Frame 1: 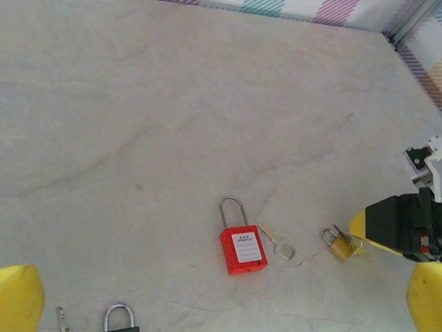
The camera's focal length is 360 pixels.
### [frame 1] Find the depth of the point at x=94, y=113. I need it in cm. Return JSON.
{"estimate_cm": 43.4}

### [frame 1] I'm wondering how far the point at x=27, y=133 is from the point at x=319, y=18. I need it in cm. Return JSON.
{"estimate_cm": 62.9}

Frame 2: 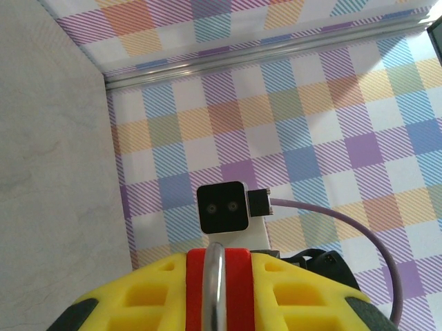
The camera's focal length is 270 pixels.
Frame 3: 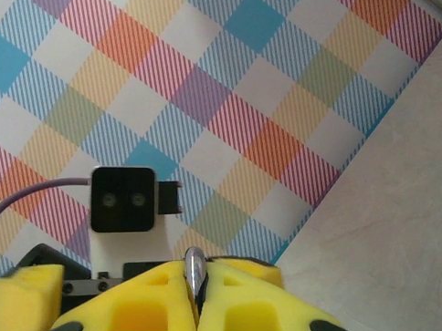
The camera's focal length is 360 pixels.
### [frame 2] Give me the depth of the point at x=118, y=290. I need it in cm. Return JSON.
{"estimate_cm": 7.0}

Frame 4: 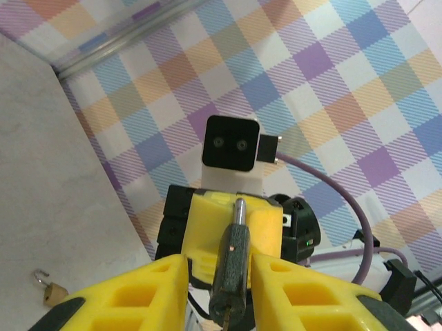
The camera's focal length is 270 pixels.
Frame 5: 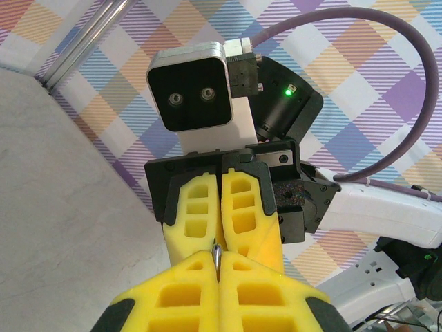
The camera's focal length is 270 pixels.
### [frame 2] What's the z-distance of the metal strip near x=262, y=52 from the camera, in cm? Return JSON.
{"estimate_cm": 77.8}

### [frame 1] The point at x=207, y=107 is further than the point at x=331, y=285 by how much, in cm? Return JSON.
{"estimate_cm": 8.6}

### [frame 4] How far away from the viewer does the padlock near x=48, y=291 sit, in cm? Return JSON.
{"estimate_cm": 32.9}

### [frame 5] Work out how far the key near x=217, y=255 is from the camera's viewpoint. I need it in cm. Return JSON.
{"estimate_cm": 8.7}

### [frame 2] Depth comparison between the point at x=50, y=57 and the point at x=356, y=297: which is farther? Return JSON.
{"estimate": "point at x=50, y=57"}

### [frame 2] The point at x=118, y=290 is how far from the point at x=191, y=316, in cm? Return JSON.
{"estimate_cm": 2.0}

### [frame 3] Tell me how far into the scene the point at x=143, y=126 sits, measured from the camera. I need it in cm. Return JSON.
{"estimate_cm": 67.7}

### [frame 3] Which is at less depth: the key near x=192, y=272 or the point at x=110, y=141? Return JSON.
{"estimate": "key near x=192, y=272"}

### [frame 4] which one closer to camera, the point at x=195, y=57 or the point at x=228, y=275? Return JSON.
{"estimate": "point at x=228, y=275"}

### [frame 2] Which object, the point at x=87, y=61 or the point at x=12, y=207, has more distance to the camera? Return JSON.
{"estimate": "point at x=87, y=61"}

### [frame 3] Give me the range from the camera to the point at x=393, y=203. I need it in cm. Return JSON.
{"estimate_cm": 49.6}

